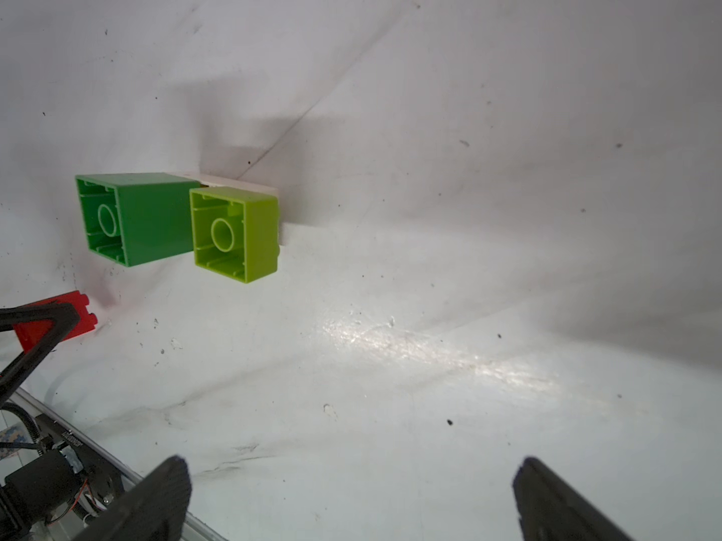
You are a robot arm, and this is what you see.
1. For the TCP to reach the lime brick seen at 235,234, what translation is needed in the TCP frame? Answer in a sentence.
The three-part move needed to put the fingertips on the lime brick seen at 235,234 is 4.8cm to the left, 4.6cm up and 6.8cm forward.
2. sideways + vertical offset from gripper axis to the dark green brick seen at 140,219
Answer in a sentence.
In the plane normal to the approach direction, the tool must move to align with the dark green brick seen at 140,219 by 8.8cm to the left and 5.0cm up.
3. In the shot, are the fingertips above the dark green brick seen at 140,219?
No.
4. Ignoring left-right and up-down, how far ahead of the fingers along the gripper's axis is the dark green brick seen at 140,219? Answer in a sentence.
Along the tool axis, the dark green brick seen at 140,219 sits beyond the tool tip by 7.4cm.
